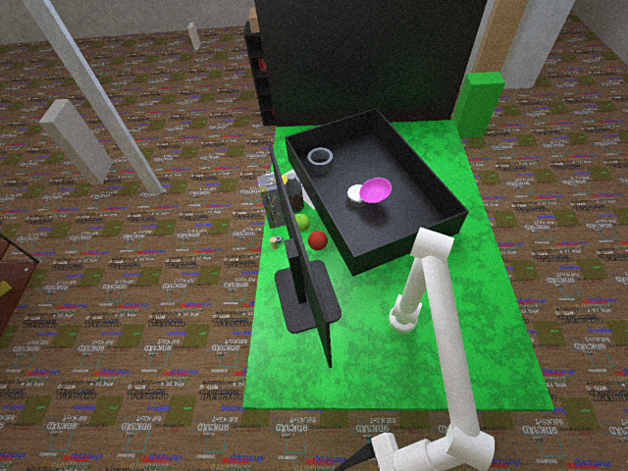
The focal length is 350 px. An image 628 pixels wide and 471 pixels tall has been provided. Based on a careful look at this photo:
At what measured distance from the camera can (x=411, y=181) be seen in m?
1.330

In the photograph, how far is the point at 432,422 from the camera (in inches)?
58.37

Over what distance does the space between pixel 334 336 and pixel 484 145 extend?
204.7 cm

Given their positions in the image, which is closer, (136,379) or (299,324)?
(299,324)

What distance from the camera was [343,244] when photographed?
1.074 meters

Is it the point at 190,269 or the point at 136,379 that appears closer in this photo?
the point at 136,379

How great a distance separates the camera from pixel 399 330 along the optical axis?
97.3cm

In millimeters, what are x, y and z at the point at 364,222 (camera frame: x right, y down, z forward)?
(179, -47, 1230)

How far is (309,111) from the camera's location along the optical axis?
1580 millimetres

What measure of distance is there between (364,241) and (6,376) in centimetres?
188.5

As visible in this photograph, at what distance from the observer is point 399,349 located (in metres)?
0.972

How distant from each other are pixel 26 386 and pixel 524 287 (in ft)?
8.309

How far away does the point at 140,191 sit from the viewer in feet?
7.787

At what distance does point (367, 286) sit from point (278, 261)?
30.5 centimetres

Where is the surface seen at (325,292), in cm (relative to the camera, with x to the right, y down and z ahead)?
(3.5, 17.8, 107.4)

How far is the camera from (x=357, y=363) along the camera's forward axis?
957 millimetres

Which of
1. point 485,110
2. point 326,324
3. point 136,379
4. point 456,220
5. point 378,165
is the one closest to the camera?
point 326,324
